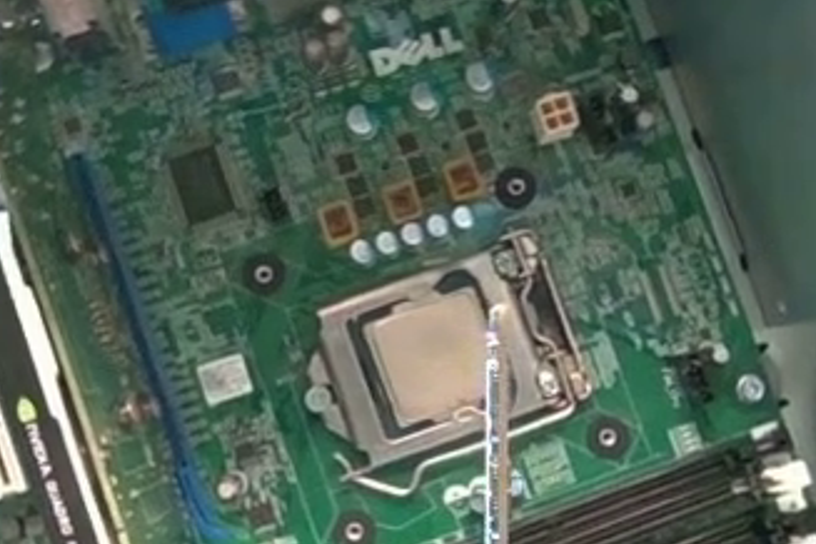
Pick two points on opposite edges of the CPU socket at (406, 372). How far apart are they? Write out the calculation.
Physical size ≈ 7.4 cm
Edge pixels: (315, 408), (562, 313)
Size in the image = √((562 - 315)² + (408 - 313)²) = 265 px
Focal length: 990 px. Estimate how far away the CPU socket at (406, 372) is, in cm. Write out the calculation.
Depth = focal length · physical size / size in the image = 990 · 7.4 / 265 = 27.6 cm
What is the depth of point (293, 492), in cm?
27.2
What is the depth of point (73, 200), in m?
0.248
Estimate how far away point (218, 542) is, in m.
0.270
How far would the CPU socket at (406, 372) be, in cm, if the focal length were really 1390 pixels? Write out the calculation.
Depth = focal length · physical size / size in the image = 1390 · 7.4 / 265 = 38.8 cm
